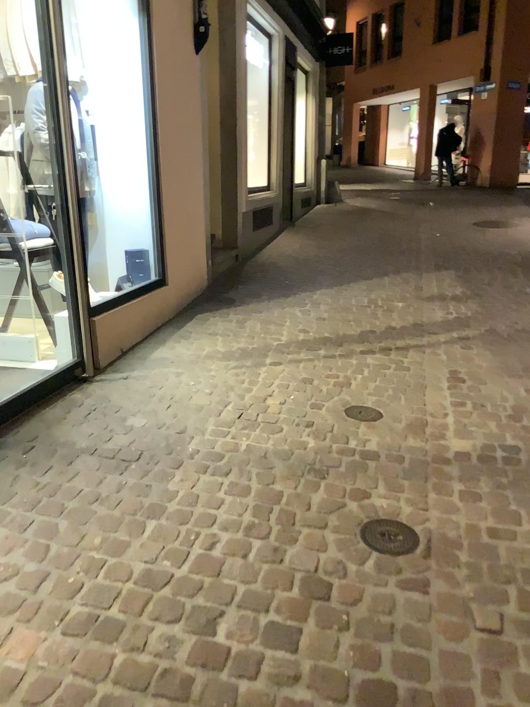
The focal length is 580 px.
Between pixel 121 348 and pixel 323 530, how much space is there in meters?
2.15

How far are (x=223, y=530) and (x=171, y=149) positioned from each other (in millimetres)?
3270

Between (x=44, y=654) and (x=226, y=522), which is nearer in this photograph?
(x=44, y=654)

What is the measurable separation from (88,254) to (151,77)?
4.46ft

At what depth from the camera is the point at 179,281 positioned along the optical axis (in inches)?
187

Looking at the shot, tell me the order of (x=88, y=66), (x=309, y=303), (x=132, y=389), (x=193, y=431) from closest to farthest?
(x=193, y=431) → (x=132, y=389) → (x=88, y=66) → (x=309, y=303)

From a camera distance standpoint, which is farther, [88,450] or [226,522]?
[88,450]

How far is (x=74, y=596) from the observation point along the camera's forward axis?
68.6 inches

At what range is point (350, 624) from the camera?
1675 millimetres

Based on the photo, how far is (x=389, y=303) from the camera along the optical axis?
15.9 feet

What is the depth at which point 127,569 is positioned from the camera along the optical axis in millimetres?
1863

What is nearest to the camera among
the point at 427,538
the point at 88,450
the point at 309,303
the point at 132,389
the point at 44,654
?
the point at 44,654

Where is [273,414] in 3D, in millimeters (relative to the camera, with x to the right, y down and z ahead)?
(47, 344, 2928)

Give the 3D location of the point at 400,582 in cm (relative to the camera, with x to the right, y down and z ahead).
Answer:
(43, 75, 184)

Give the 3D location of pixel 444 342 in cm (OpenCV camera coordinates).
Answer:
(121, -2, 391)

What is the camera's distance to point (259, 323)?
4.39 meters

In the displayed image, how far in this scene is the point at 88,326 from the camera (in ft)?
11.2

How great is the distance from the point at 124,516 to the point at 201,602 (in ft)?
1.68

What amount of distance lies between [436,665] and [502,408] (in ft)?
5.55

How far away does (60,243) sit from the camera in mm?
3219

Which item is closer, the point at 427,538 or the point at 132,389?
the point at 427,538

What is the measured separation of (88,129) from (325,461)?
3.17 meters

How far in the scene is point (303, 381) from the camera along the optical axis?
10.9 feet
